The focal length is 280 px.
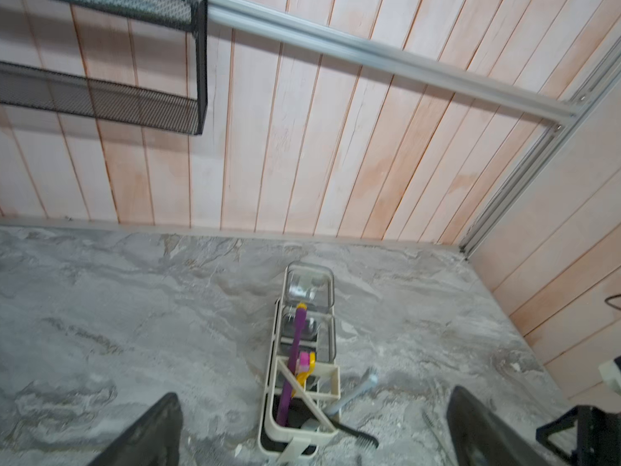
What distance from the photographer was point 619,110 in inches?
21.16

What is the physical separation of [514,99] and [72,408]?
831mm

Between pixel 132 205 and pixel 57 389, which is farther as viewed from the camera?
pixel 132 205

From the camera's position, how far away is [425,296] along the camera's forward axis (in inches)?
24.49

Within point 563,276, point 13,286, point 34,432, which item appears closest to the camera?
point 34,432

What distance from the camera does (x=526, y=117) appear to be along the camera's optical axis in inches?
23.80

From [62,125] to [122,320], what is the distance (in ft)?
1.021

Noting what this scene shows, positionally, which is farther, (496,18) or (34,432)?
(496,18)

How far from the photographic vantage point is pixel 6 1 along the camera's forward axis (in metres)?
0.370

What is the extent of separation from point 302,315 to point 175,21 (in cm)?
31.9

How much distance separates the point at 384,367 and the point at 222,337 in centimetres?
27.6

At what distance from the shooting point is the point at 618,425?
276mm

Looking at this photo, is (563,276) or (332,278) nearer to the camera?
(332,278)

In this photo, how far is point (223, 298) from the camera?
1.638 feet

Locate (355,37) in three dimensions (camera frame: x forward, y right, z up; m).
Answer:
(0.428, 0.067, 0.274)

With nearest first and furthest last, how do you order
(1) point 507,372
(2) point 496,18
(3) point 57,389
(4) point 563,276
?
(3) point 57,389, (2) point 496,18, (1) point 507,372, (4) point 563,276

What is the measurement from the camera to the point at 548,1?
47.4 cm

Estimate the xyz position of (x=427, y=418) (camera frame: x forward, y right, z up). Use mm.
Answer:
(432, 184, -275)

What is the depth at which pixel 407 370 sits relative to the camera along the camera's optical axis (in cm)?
48.6

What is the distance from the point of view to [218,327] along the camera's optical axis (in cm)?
45.9

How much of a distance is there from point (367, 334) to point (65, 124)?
0.609 metres

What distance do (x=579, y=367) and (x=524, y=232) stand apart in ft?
0.944

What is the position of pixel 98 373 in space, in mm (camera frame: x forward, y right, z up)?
(375, -282, -176)
